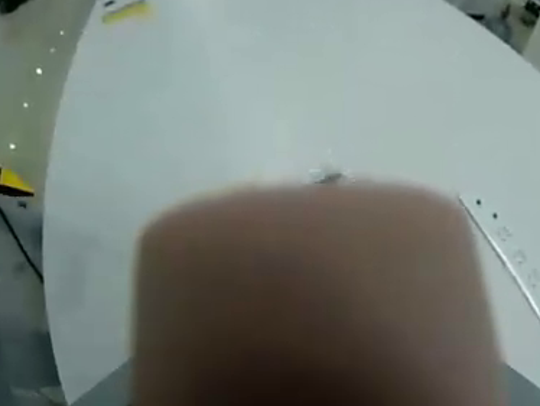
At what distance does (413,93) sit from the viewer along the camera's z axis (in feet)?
1.598

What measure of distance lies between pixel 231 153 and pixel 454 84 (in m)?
0.463

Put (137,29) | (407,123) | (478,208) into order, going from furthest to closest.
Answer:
(137,29)
(407,123)
(478,208)

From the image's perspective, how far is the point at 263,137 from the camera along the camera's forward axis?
43.3cm

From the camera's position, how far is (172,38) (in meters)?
0.594

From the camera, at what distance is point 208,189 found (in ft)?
1.272

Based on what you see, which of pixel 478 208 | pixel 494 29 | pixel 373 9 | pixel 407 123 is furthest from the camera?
pixel 494 29

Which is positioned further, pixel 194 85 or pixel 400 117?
pixel 194 85

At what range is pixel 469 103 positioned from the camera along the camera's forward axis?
18.69 inches

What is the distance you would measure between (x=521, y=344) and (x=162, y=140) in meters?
0.568

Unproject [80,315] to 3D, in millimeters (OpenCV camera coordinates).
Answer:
(-230, 143, 299)

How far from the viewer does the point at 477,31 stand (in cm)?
65.3

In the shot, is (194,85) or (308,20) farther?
(308,20)

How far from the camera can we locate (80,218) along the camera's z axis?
1.195 ft

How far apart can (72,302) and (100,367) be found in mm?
86

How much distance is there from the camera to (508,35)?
1644 millimetres

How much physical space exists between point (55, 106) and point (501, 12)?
13.012ft

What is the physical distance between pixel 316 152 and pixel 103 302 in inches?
13.48

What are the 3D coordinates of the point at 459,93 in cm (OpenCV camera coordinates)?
(37.2, -20.8, 49.0)

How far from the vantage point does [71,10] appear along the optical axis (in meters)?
2.840

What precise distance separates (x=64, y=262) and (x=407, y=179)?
0.477 meters

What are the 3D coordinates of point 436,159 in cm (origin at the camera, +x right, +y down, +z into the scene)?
(24.8, -5.9, 40.6)
